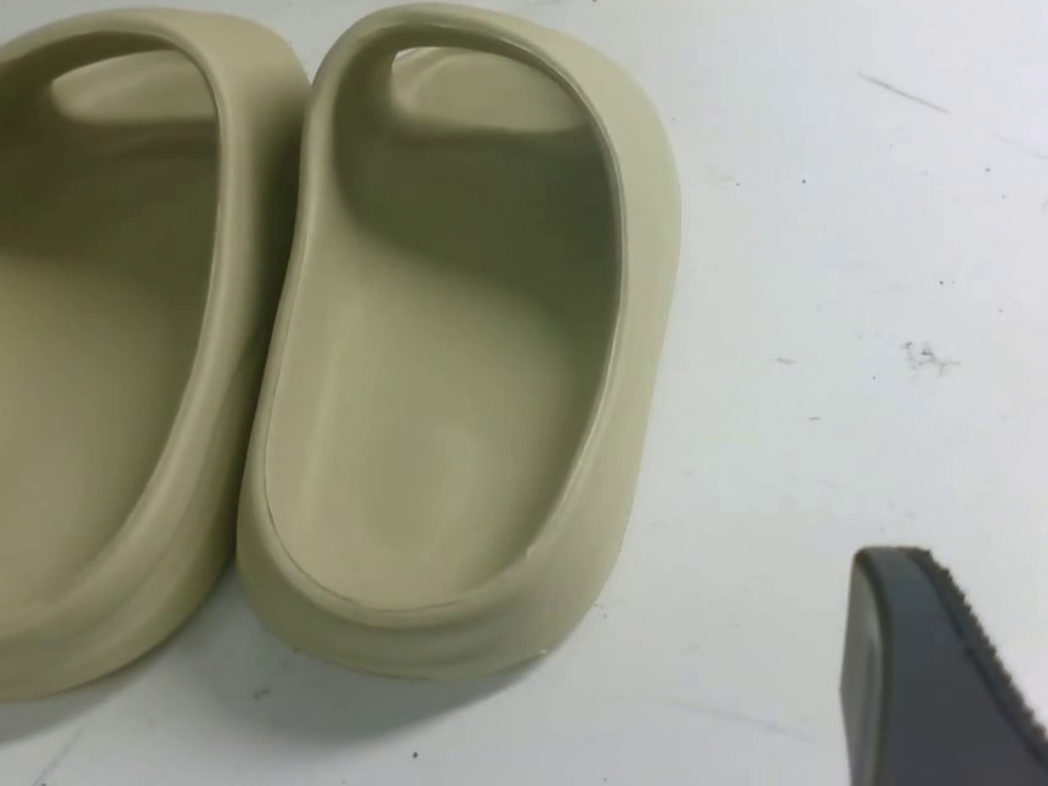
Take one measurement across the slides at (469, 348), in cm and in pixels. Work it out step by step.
Real span ≈ 9.7 cm
Endpoints: (277, 315), (655, 380)
Apparent span = √((655 - 277)² + (380 - 315)²) = 384 px
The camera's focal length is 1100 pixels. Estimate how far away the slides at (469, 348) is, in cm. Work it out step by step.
Distance from the camera = focal length · real span / apparent span = 1100 · 9.7 / 384 = 27.8 cm
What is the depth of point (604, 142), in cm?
28.9
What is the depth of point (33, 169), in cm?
32.6
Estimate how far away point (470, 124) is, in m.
0.354
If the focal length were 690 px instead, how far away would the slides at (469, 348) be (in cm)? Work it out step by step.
Distance from the camera = focal length · real span / apparent span = 690 · 9.7 / 384 = 17.4 cm
